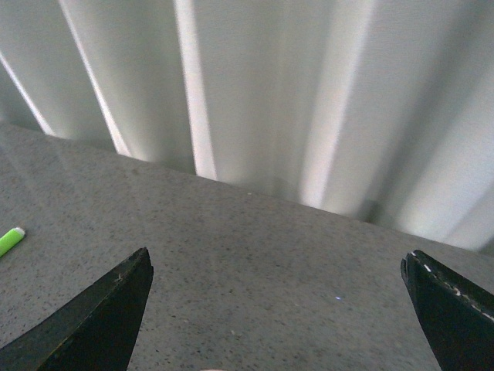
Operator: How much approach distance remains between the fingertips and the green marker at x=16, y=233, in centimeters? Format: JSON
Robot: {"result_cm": 21.2}
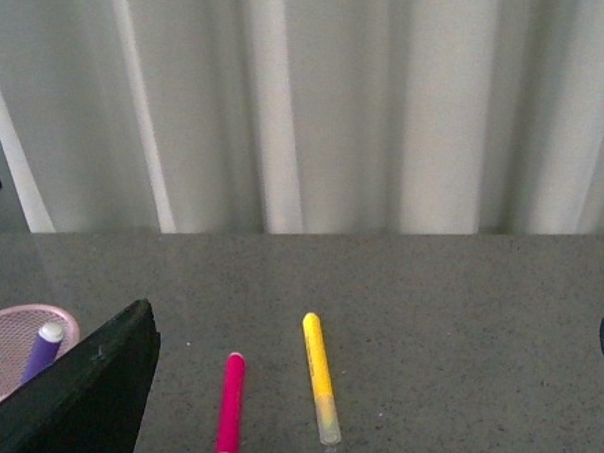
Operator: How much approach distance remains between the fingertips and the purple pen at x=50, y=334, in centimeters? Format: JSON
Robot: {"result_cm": 19.4}
